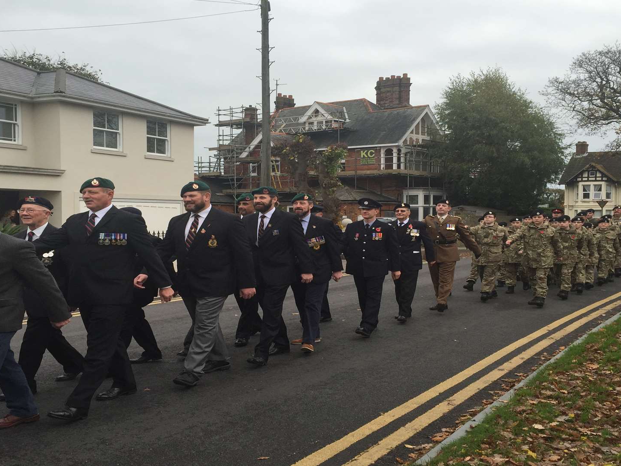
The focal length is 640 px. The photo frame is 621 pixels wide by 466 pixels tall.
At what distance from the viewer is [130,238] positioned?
5.80 meters

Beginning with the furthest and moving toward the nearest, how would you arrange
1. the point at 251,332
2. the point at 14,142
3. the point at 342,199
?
the point at 342,199
the point at 14,142
the point at 251,332

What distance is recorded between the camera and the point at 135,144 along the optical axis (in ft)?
79.6

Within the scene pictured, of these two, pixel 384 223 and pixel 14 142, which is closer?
pixel 384 223

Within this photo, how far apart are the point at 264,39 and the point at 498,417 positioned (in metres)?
17.1

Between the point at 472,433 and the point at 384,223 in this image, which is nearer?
the point at 472,433

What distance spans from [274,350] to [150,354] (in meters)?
1.54

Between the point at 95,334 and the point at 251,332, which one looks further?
the point at 251,332

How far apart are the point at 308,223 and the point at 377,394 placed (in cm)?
294

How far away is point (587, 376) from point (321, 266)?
3413 millimetres

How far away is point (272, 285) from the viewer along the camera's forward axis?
24.8 feet

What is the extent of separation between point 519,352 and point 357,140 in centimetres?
4545

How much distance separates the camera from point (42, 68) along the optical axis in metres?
46.1

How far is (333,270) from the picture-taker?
340 inches

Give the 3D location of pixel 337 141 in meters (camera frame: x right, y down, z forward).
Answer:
(2.25, -7.53, 53.01)

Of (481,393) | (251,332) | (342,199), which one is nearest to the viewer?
(481,393)

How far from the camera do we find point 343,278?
17981 mm

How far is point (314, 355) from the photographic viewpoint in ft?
26.2

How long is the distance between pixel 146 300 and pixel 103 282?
4.98 feet

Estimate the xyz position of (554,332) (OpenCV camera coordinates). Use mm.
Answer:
(3633, 1475, 9646)

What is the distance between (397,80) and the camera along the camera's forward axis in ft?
188

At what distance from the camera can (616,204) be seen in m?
67.1

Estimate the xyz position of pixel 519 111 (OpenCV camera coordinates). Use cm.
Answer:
(1696, -981, 5240)
